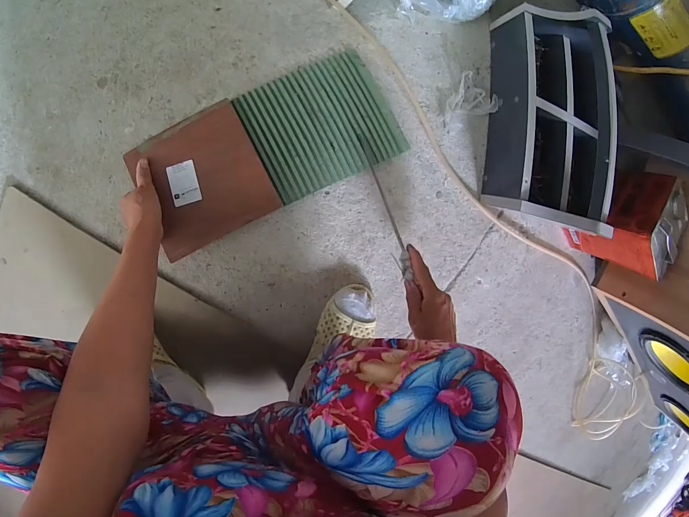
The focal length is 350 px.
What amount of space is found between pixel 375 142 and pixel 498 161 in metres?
0.204

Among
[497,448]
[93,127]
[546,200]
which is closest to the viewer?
[497,448]

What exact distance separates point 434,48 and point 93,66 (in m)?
0.540

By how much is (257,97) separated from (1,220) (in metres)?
0.487

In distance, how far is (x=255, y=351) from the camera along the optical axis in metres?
0.543

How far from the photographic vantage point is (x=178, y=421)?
325 mm

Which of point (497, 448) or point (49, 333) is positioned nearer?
point (497, 448)

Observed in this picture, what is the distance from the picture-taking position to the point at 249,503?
160mm

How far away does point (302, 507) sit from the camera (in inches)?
6.70

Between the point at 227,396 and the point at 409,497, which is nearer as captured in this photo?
the point at 409,497

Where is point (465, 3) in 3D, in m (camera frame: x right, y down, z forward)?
(0.224, -0.421, 0.446)

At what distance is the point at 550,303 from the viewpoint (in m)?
0.648

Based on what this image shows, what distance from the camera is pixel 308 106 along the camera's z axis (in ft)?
1.541

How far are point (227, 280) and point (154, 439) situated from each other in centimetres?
27.8

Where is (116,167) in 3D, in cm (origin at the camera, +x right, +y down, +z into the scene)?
(-33.5, -14.6, 43.5)

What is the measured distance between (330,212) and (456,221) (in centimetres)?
21.6

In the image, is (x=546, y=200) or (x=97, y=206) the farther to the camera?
(x=546, y=200)

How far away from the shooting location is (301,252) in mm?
529

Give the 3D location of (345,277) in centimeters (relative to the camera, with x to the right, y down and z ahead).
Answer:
(0.2, 3.0, 55.0)

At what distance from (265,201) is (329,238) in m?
0.120

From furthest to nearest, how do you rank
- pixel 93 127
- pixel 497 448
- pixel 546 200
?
pixel 546 200, pixel 93 127, pixel 497 448

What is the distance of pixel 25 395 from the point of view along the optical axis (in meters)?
0.170

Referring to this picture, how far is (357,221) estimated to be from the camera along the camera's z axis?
53.5 cm
